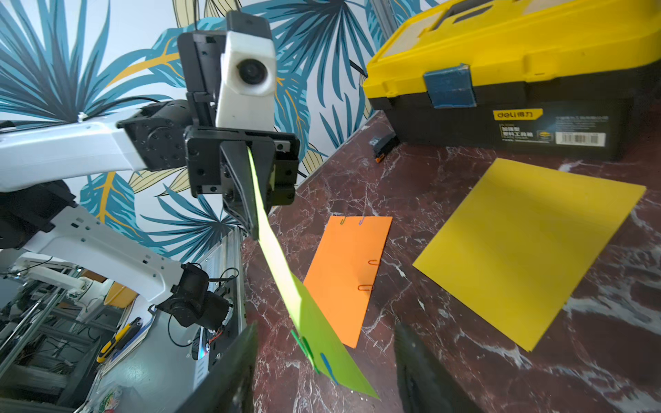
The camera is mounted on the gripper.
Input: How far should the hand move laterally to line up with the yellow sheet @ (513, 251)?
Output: right by 22.9 cm
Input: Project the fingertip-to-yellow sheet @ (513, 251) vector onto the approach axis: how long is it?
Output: 16.9 cm
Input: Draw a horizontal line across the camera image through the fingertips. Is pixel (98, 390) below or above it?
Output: below
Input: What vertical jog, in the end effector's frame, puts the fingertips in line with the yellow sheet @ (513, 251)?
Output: down by 8.8 cm
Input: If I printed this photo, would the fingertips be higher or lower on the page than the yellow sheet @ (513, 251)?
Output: lower
